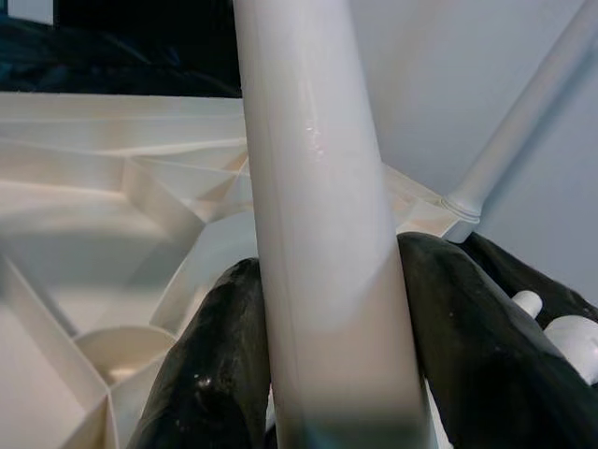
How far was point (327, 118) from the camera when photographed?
0.287 ft

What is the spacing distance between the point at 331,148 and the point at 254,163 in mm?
20

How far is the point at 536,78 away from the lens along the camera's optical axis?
43.9 cm

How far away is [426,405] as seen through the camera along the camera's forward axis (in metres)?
0.07

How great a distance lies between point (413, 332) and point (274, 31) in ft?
0.26

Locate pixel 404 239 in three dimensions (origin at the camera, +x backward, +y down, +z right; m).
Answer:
(-0.089, 0.005, 0.024)

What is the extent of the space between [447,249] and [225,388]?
51mm

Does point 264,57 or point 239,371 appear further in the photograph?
point 264,57

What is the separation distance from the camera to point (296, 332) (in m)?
0.08

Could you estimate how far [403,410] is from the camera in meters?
0.07

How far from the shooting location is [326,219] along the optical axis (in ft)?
0.26

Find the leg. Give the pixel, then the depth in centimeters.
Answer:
(318, 235), 8.0 centimeters

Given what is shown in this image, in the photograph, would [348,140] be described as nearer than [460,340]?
No

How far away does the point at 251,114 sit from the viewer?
0.09 meters

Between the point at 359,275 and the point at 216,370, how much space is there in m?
0.03

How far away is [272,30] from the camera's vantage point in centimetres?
9.6

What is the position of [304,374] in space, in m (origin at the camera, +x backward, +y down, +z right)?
(-0.075, 0.031, 0.001)
